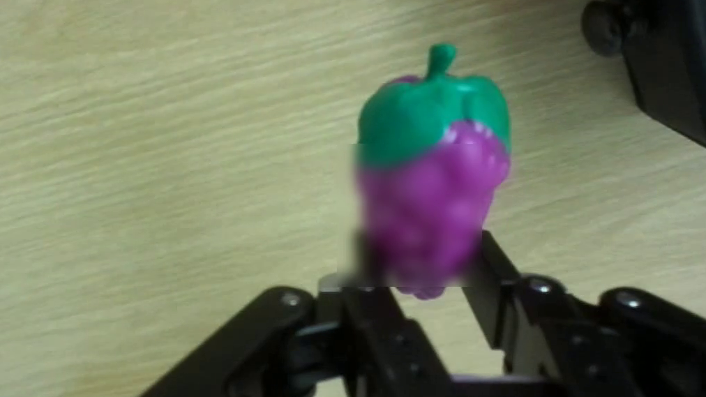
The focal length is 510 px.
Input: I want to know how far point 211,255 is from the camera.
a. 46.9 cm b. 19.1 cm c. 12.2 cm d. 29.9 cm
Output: d
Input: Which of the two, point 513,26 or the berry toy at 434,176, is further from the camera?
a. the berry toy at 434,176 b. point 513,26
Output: b
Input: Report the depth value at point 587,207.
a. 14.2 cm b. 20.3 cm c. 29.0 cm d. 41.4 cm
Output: c
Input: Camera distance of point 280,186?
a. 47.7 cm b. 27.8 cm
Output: b
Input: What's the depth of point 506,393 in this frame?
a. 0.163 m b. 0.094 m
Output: b
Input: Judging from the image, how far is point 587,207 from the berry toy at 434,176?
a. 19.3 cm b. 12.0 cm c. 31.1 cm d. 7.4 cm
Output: a
